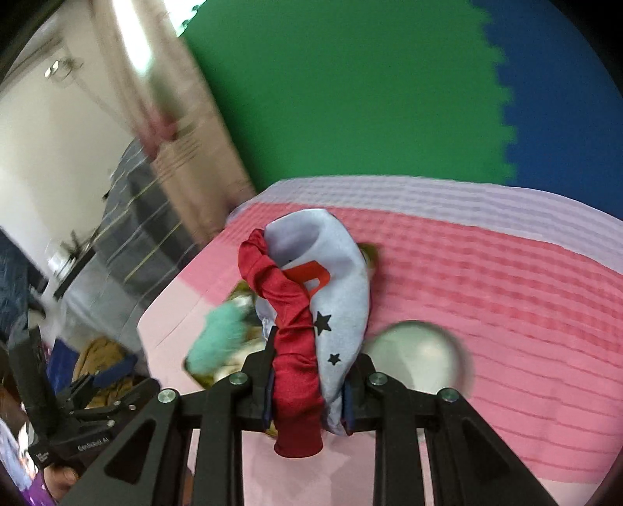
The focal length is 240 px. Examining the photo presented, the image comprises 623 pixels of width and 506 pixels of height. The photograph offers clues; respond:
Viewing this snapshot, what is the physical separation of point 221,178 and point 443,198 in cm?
64.3

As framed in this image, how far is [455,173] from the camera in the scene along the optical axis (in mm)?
386

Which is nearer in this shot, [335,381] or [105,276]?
[335,381]

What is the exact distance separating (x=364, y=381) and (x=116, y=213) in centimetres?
106.6

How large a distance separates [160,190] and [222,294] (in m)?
0.711

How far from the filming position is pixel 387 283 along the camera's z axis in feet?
0.972

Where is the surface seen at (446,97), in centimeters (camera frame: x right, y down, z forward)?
(24.7, -30.3, 29.0)

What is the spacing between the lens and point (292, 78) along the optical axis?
43.1cm

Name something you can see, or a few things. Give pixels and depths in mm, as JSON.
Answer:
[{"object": "red-and-blue scrunchie", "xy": [311, 295], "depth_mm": 97}]

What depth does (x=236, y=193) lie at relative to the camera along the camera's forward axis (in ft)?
2.480

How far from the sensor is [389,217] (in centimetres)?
39.0

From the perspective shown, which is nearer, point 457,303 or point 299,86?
point 457,303

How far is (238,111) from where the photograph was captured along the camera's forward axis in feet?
1.973

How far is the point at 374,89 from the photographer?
1.183 feet

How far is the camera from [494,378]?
158 mm

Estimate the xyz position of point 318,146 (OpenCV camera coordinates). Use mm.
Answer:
(28, -311, 558)

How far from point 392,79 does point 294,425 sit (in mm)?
508

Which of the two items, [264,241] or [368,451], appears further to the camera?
[368,451]
